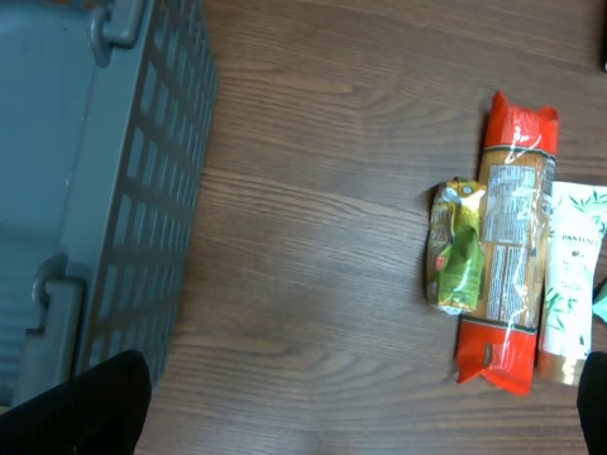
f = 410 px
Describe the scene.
A blue-grey plastic basket with slotted sides stands on the left of a brown wood-grain surface. On the right, a small gold and green packet, a long packet with red ends and a white tube lie side by side. Dark gripper parts show at the lower corners.
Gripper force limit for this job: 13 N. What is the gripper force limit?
13 N
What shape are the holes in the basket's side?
Roughly rectangular
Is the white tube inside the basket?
No, it is lying on the wooden surface.
how far is the orange-red packet at (515, 278) in front of gripper along the direction its pointing
Report lengths in millimetres.
274 mm forward.
